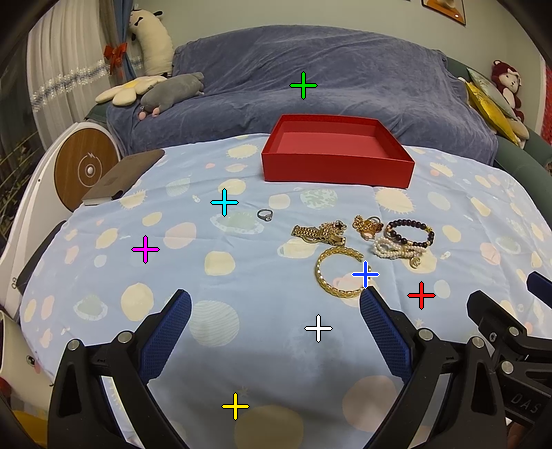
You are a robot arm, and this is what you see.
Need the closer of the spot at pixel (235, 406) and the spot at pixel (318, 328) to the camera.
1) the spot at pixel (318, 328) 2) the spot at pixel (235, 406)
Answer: 2
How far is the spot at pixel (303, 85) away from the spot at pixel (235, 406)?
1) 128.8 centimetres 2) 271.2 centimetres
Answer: 1
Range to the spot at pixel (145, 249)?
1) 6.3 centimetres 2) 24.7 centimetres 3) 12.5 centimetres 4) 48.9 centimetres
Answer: 2
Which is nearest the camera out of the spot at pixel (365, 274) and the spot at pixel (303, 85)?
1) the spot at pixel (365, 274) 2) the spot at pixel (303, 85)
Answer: 1
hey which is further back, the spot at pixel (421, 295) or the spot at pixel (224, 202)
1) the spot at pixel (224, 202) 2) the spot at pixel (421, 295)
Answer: 1
